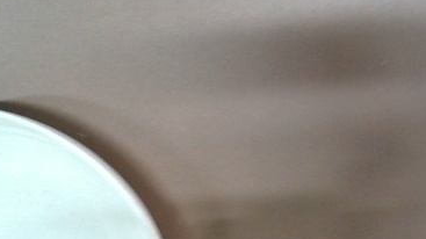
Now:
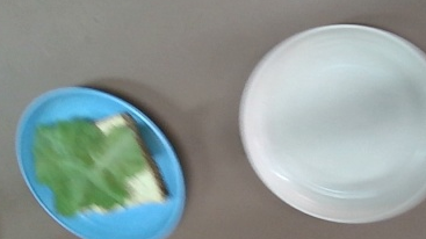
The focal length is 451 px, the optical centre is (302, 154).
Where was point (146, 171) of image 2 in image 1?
out of view
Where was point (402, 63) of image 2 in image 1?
[102, 185]
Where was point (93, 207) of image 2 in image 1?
out of view
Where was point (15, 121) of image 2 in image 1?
out of view
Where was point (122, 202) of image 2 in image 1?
out of view
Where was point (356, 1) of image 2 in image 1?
[41, 70]
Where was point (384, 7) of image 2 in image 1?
[85, 90]
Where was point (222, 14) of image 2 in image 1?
out of view
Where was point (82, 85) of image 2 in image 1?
out of view
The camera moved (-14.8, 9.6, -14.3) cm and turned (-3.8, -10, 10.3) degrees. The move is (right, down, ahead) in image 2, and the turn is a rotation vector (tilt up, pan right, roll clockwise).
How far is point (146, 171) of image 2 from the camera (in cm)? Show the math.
Same point in image 1: out of view, so can't triangulate
Depth ~ 48.0 cm
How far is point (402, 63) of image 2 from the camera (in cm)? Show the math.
Same point in image 1: (102, 185)
Lens distortion: small
Corrected for the turn = (102, 185) rotated by (3.8, 10, -10.3) degrees = (196, 180)
Shift in x = 196 - 402 = -206 px
Pixels from centre = 196 - 302 = -106 px
Depth = (focal length * move right - pixels from centre * move ahead) / shift = (451 * (-14.8) - (-106) * (-14.3)) / (-206) = (-6674.8 - 1515.8) / (-206) = -8190.6 / (-206) = 39.8 cm
